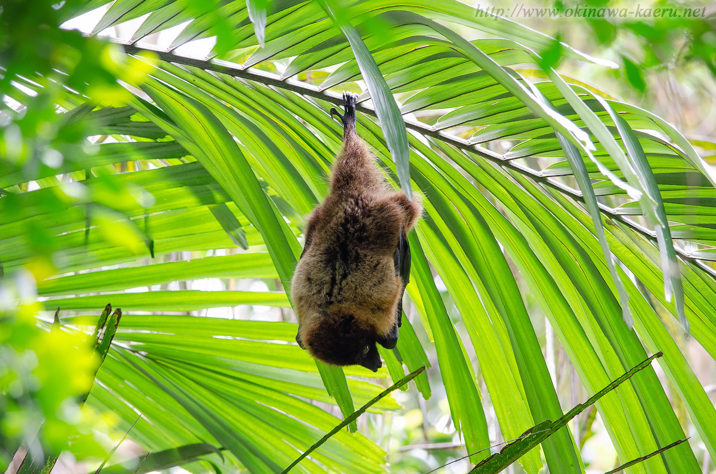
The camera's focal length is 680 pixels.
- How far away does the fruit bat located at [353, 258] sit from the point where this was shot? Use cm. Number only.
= 65.1
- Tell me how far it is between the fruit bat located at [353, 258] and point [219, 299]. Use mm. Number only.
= 234
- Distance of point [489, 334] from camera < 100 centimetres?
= yes
